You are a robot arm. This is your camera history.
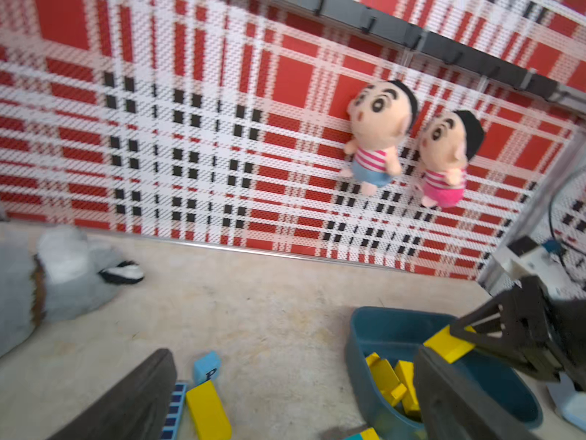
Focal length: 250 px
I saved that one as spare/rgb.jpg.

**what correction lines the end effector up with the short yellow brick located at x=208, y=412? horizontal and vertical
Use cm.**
left: 9.3 and down: 21.6

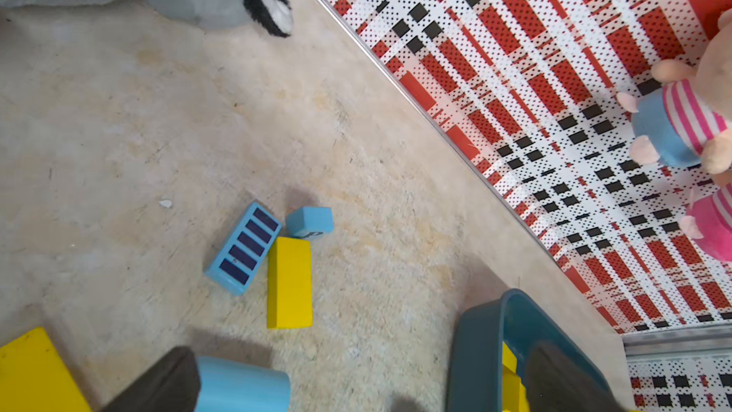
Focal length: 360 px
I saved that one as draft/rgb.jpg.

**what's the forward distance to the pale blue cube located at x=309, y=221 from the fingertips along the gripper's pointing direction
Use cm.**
17.0

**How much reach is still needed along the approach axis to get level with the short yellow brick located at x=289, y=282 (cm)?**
13.7

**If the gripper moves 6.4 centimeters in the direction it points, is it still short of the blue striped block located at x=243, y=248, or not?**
Yes

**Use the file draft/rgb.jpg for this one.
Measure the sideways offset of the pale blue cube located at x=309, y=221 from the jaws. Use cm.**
left: 4.0

